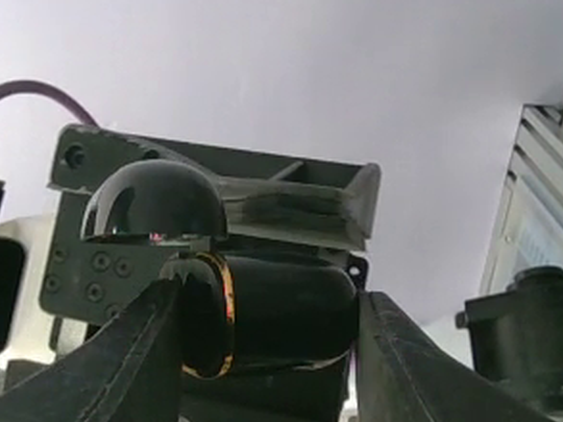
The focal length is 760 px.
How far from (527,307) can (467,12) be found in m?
0.329

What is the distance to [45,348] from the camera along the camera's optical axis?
250 millimetres

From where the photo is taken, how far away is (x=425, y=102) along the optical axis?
72.6 cm

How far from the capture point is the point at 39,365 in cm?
24.8

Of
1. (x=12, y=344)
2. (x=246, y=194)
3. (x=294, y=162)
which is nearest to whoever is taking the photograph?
(x=246, y=194)

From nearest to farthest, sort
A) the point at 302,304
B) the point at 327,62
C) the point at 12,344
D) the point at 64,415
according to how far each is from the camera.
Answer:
the point at 64,415 < the point at 302,304 < the point at 12,344 < the point at 327,62

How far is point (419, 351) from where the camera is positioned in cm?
10.4

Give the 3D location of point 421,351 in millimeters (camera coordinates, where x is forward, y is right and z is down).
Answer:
(104, 19, 20)

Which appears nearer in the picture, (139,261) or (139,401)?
(139,401)

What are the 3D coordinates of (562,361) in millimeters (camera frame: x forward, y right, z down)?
(442, 166, 89)

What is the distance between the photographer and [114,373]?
9.6 centimetres

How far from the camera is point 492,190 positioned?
2.583 feet

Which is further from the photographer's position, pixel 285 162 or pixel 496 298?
pixel 496 298

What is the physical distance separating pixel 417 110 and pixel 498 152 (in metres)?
0.102

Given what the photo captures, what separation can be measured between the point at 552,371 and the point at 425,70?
1.152 ft

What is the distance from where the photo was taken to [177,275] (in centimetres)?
14.2

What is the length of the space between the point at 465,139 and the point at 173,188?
63.7cm

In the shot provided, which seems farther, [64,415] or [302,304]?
[302,304]

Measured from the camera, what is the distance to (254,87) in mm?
699

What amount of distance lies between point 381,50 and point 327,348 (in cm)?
59.4

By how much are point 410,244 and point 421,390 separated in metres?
0.734

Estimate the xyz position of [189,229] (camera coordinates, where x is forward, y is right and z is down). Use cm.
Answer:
(14.7, -1.8, 0.4)

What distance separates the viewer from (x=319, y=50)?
0.688m
